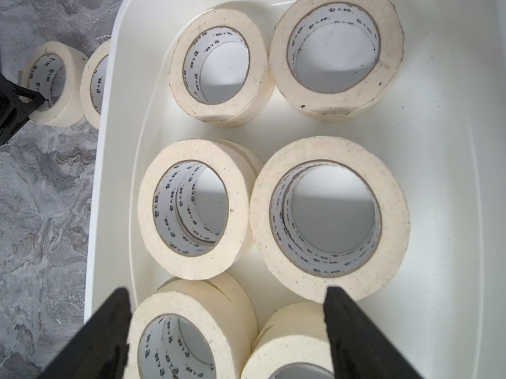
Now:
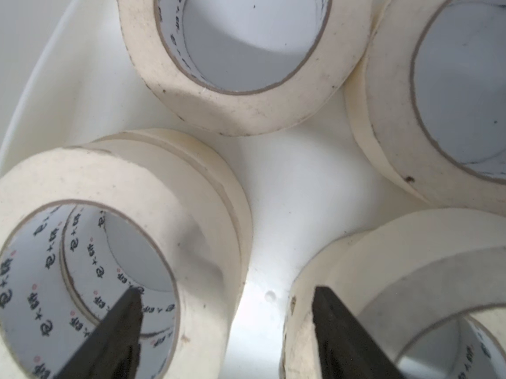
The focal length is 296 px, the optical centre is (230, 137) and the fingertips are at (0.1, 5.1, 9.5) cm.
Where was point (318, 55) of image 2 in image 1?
[250, 73]
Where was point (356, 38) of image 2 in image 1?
[263, 60]
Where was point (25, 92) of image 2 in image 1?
[140, 136]
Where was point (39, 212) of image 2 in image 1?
[169, 169]
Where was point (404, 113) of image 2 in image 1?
[291, 80]
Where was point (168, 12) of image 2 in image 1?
[191, 83]
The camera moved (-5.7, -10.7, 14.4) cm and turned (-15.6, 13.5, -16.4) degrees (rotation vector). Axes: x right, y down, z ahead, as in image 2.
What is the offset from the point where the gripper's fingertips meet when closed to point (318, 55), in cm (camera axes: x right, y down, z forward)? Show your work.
In image 1: (250, 73)
Lens distortion: small
Without the rotation = (250, 73) rotated by (15.6, -13.5, 16.4) degrees = (211, -20)
Parallax in x = 211 - 318 = -107 px
Pixels from centre = 211 - 230 = -19 px
Depth = (focal length * move right - pixels from centre * move ahead) / parallax = (296 * (-5.7) - (-19) * 14.4) / (-107) = (-1687.2 - (-273.6)) / (-107) = -1413.6 / (-107) = 13.2 cm
Right of the camera ≈ 4.0 cm
Down from the camera ≈ -3.5 cm
From the fingertips = (right, down, depth) - fingertips = (4.0, -3.5, 13.2) - (0.1, 5.1, 9.5) = (3.9, -8.6, 3.7) cm
Between the fingers? no
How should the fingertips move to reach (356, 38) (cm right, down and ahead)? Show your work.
In image 1: (263, 60)
Lens distortion: small
Without the rotation = (263, 60) rotated by (15.6, -13.5, 16.4) degrees = (228, -29)
Parallax in x = 228 - 356 = -128 px
Pixels from centre = 228 - 230 = -2 px
Depth = (focal length * move right - pixels from centre * move ahead) / parallax = (296 * (-5.7) - (-2) * 14.4) / (-128) = (-1687.2 - (-28.8)) / (-128) = -1658.4 / (-128) = 13.0 cm
Right of the camera ≈ 5.6 cm
Down from the camera ≈ -4.1 cm
From the fingertips = (right, down, depth) - fingertips = (5.6, -4.1, 13.0) - (0.1, 5.1, 9.5) = (5.5, -9.2, 3.5) cm
Between the fingers? no
